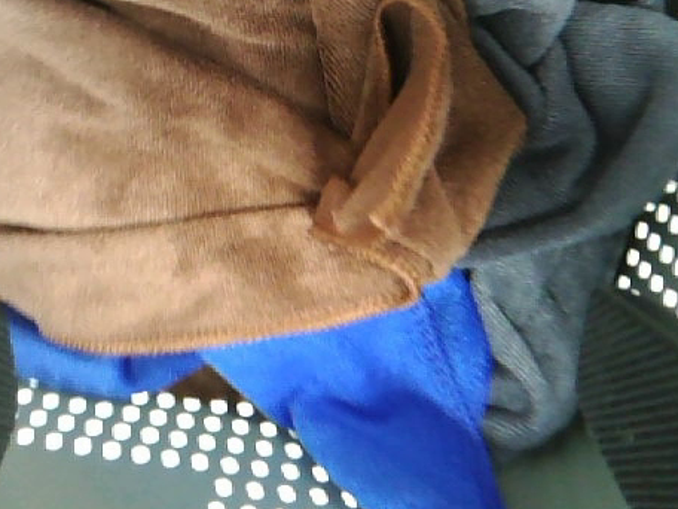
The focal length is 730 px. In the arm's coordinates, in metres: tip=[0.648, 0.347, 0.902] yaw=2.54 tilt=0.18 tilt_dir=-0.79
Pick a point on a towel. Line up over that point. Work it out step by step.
Towel: at (146, 116)
Going straight down, the gripper lands at: (349, 145)
Error right in the image ≈ -0.059 m
Error up in the image ≈ 0.009 m
Image right, in the arm's axes = (cos(yaw), sin(yaw)) = (cos(2.54), sin(2.54)) = (-0.824, 0.566)
Image up, in the arm's axes = (-sin(yaw), cos(yaw)) = (-0.566, -0.824)
Move = error right × image right + error up × image up = -0.059 × (-0.824, 0.566) + 0.009 × (-0.566, -0.824) = (0.044, -0.041) m
New position = tip + move = (0.648, 0.347) + (0.044, -0.041) = (0.692, 0.306) m
Length of the move = √(0.044² + (-0.041)²) = 0.060 m
Lined up to begin with (within 0.02 m)? 0.060 ≥ 0.02, so no
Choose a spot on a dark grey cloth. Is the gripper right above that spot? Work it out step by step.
Dark grey cloth: at (576, 130)
Going straight down, the gripper lands at: (349, 145)
Error right in the image ≈ 0.065 m
Error up in the image ≈ 0.009 m
Image right, in the arm's axes = (cos(yaw), sin(yaw)) = (cos(2.54), sin(2.54)) = (-0.824, 0.566)
Image up, in the arm's axes = (-sin(yaw), cos(yaw)) = (-0.566, -0.824)
Move = error right × image right + error up × image up = 0.065 × (-0.824, 0.566) + 0.009 × (-0.566, -0.824) = (-0.059, 0.029) m
New position = tip + move = (0.648, 0.347) + (-0.059, 0.029) = (0.589, 0.376) m
Length of the move = √((-0.059)² + 0.029²) = 0.066 m
Lined up (within 0.02 m)? 0.066 ≥ 0.02, so no
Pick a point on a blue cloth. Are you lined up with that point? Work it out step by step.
Blue cloth: at (367, 398)
Going straight down, the gripper lands at: (349, 145)
Error right in the image ≈ 0.011 m
Error up in the image ≈ -0.086 m
Image right, in the arm's axes = (cos(yaw), sin(yaw)) = (cos(2.54), sin(2.54)) = (-0.824, 0.566)
Image up, in the arm's axes = (-sin(yaw), cos(yaw)) = (-0.566, -0.824)
Move = error right × image right + error up × image up = 0.011 × (-0.824, 0.566) + (-0.086) × (-0.566, -0.824) = (0.040, 0.077) m
New position = tip + move = (0.648, 0.347) + (0.040, 0.077) = (0.688, 0.424) m
Length of the move = √(0.040² + 0.077²) = 0.087 m
Lined up (within 0.02 m)? 0.087 ≥ 0.02, so no
